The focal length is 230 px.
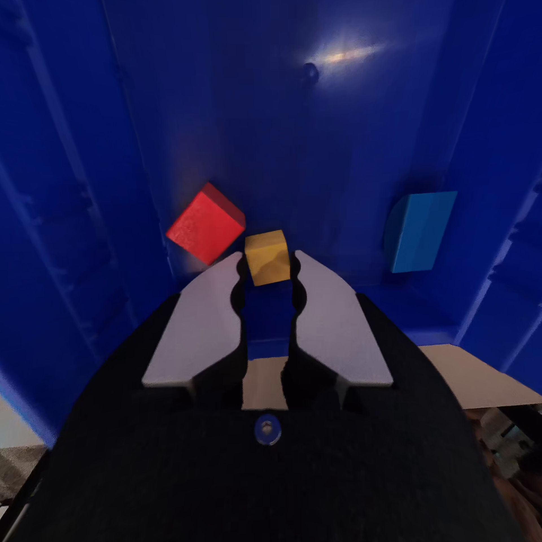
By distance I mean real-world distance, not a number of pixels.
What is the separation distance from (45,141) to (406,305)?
203 millimetres

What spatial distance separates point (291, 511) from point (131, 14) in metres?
0.178

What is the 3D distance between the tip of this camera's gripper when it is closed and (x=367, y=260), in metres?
0.079

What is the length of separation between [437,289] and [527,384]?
0.208ft

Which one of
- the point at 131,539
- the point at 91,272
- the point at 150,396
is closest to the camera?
the point at 131,539

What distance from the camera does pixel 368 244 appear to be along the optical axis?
165mm

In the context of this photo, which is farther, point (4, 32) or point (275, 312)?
point (275, 312)

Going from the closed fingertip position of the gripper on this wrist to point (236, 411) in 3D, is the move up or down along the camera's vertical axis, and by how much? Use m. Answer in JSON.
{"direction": "down", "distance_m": 0.042}

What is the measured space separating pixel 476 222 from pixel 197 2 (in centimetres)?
17.6

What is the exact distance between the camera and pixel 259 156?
13.2 centimetres

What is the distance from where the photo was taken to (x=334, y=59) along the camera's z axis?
114 mm

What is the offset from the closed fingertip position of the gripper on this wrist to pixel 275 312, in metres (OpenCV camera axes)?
(0.005, 0.039, 0.014)

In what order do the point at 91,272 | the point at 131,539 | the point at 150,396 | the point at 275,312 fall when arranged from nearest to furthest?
1. the point at 131,539
2. the point at 150,396
3. the point at 91,272
4. the point at 275,312

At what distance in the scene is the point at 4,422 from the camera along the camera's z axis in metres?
0.223

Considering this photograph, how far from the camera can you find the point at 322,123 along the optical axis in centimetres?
12.7

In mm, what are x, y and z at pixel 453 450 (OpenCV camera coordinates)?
(39, 39, 49)

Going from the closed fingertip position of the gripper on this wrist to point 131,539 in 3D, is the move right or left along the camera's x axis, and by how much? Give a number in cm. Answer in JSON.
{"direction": "left", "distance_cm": 2.1}

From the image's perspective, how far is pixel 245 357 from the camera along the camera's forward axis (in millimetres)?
74

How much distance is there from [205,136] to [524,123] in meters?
0.153

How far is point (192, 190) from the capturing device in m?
0.137

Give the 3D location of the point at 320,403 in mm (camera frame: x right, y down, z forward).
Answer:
(12, 33, 57)

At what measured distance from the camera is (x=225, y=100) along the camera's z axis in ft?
0.388

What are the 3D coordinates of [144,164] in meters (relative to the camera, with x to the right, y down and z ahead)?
(-0.071, -0.060, 0.128)

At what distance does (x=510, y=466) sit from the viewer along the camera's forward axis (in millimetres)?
1163

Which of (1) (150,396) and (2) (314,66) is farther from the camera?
(2) (314,66)

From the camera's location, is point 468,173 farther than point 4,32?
Yes

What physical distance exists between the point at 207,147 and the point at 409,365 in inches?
5.40
